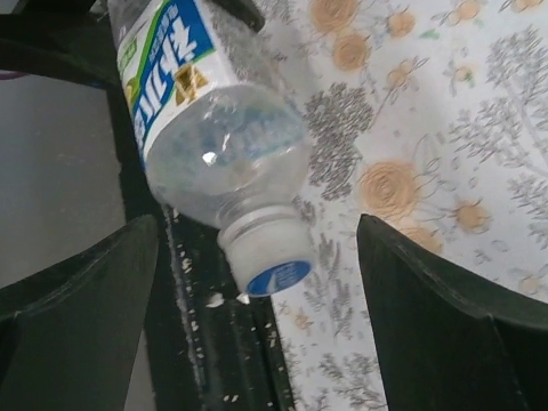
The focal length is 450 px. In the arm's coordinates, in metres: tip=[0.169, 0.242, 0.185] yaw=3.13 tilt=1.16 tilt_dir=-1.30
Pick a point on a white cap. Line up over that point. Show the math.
White cap: at (267, 244)
Where the gripper would land: (267, 226)
Offset right in the image ~ 0.001 m
Offset up in the image ~ -0.006 m
Image right, in the arm's axes = (cos(yaw), sin(yaw)) = (cos(3.13), sin(3.13)) = (-1.000, 0.012)
Image up, in the arm's axes = (-sin(yaw), cos(yaw)) = (-0.012, -1.000)
Move = offset right * image right + offset up * image up = 0.001 * (-1.000, 0.012) + (-0.006) * (-0.012, -1.000) = (-0.001, 0.006) m
New position = tip + move = (0.169, 0.242) + (-0.001, 0.006) = (0.168, 0.248) m
Distance to move = sqrt((-0.001)**2 + 0.006**2) = 0.006 m
Lined up already (within 0.02 m)? 0.006 < 0.02, so yes
